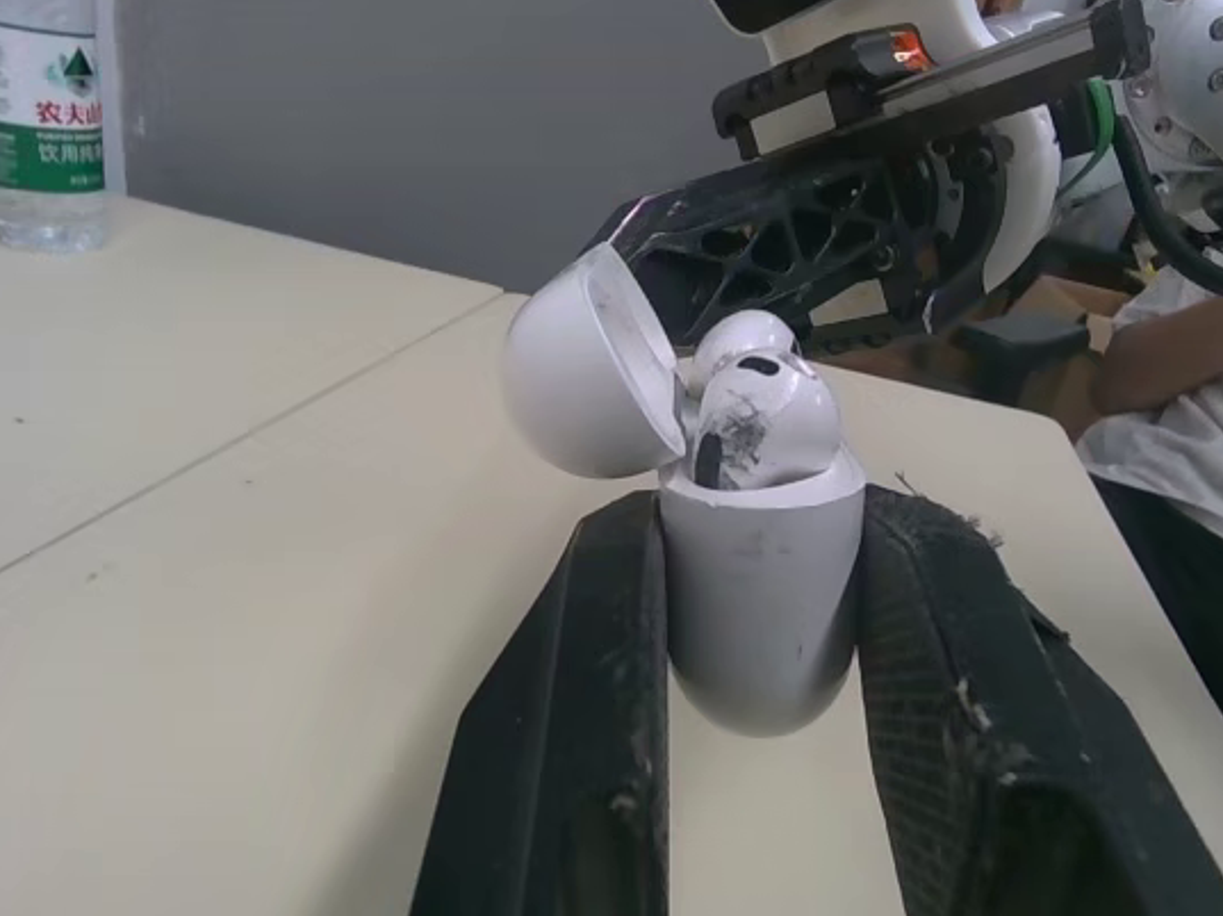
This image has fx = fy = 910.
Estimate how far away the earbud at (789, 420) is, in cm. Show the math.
Actual size: about 1.3 cm
Edge pixels: (700, 420), (839, 420)
Size in the image = 839 - 700 = 139 px
Distance = focal length * actual size / size in the image = 910 * 1.3 / 139 = 8.5 cm
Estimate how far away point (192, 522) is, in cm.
31.1
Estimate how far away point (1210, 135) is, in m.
0.224
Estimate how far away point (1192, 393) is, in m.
0.922
